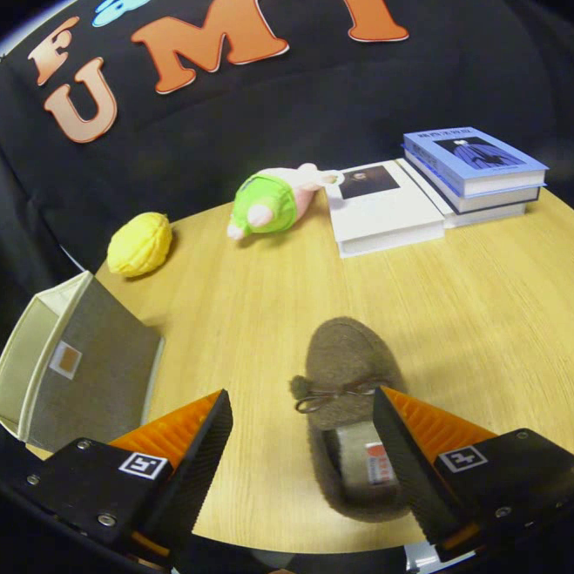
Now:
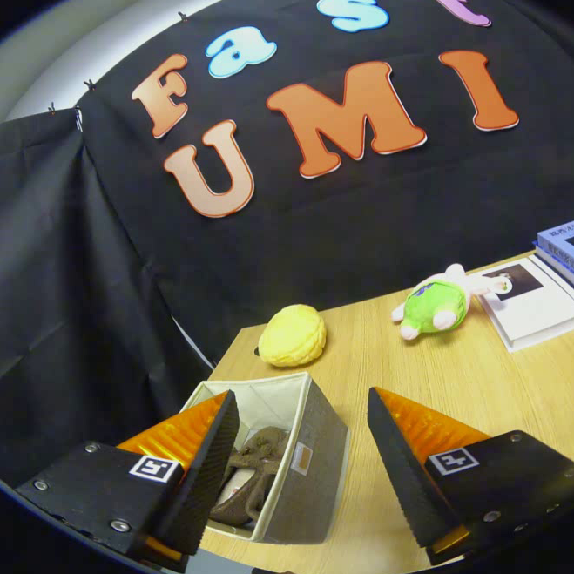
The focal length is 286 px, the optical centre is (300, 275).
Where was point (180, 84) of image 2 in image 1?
[67, 38]
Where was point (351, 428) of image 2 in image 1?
[166, 340]
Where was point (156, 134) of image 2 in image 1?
[40, 82]
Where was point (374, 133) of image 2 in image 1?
[231, 47]
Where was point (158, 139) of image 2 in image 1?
[41, 86]
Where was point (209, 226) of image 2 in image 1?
[83, 151]
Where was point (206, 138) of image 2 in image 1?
[78, 75]
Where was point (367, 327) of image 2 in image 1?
[212, 232]
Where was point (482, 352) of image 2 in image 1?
[312, 256]
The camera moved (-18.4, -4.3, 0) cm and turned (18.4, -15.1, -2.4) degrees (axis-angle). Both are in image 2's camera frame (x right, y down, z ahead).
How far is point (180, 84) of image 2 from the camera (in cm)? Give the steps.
Match in image 1: (67, 38)
Lens distortion: too large to triangulate
Depth by eye ~ 67.2 cm
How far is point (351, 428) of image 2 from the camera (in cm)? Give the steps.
Match in image 1: (166, 340)
Lens distortion: too large to triangulate
Depth by eye ~ 38.2 cm
